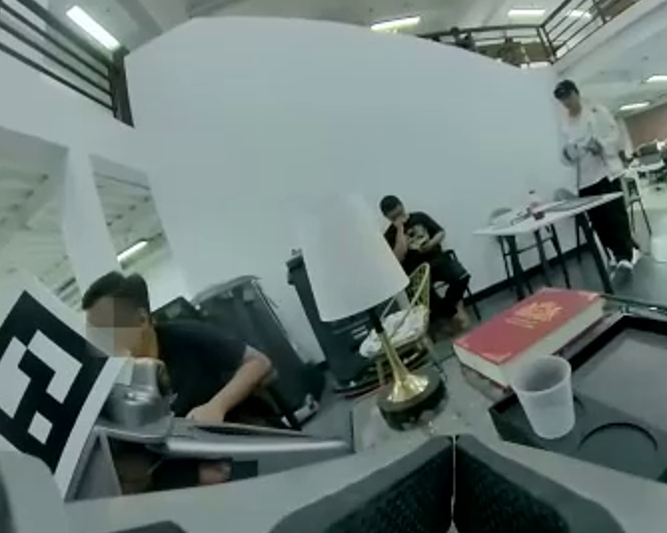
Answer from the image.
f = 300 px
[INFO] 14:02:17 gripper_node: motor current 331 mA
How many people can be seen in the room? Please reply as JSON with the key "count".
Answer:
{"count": 3}
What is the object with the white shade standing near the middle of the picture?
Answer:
A table lamp
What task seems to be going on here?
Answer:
It isn't clear, but the gripper seems to be held over a tabletop with several objects on it, perhaps to handle one of them.
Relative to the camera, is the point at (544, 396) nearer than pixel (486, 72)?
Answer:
yes
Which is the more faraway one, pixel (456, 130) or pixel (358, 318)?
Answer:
pixel (456, 130)
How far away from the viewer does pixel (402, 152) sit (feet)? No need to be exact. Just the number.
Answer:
8
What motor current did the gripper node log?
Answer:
331 mA
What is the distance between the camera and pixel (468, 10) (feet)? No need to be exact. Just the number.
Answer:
14
